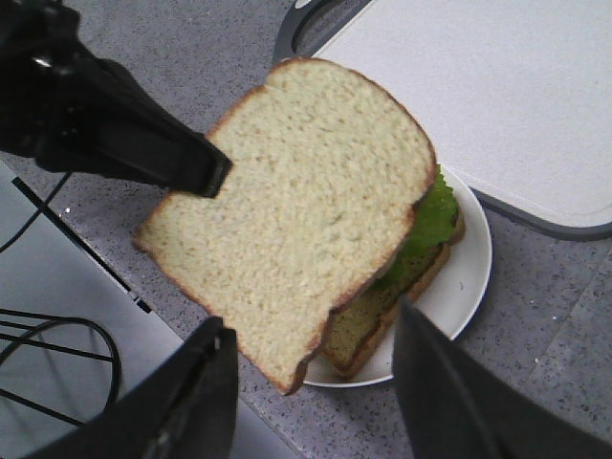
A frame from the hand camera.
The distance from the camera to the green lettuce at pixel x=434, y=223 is 0.276m.
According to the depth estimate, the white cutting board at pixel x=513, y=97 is 0.372m from the camera.
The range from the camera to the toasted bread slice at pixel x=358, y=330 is 0.277m.
